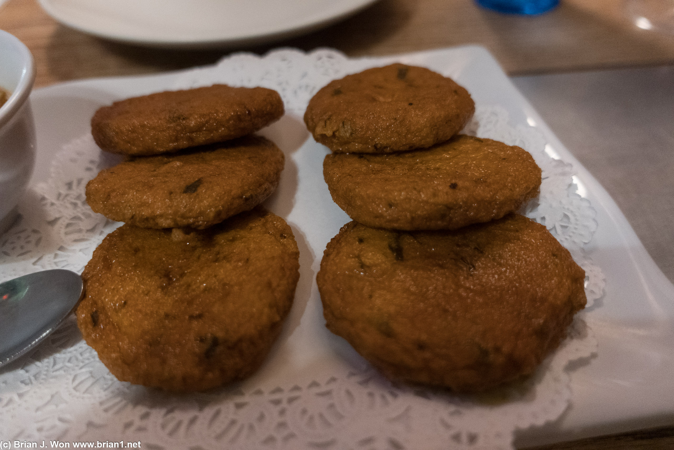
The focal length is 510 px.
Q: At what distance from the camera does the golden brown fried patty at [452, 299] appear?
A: Roughly 121 mm
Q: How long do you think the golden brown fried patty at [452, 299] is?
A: Roughly 63 mm
